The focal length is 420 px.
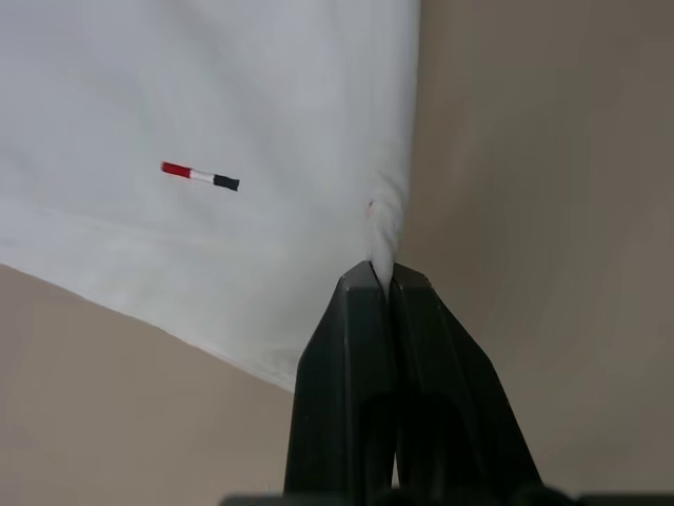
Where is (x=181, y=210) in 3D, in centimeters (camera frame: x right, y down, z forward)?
(-5.3, -1.5, 14.3)

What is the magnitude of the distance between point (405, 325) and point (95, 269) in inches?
5.14

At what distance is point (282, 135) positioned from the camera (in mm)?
133

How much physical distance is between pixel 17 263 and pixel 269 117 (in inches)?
4.67

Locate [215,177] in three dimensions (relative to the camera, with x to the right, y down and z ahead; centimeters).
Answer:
(-4.1, -2.6, 14.0)

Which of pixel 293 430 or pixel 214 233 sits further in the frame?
pixel 214 233

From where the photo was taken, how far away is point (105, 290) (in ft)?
0.496

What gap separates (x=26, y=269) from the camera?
0.162 m

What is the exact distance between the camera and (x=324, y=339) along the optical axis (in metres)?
0.069

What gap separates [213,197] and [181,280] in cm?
3.1

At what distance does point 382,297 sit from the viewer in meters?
0.075

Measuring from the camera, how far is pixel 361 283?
0.255 ft

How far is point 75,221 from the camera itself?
0.155 meters

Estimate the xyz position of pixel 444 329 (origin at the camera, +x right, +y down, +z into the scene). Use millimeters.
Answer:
(18, 12, 68)

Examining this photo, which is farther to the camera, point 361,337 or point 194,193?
point 194,193

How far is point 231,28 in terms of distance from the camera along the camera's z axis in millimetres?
140

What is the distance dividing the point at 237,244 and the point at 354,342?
0.265 ft

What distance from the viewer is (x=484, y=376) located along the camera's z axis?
64 mm

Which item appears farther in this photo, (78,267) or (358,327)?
(78,267)

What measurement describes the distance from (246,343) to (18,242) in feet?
0.352
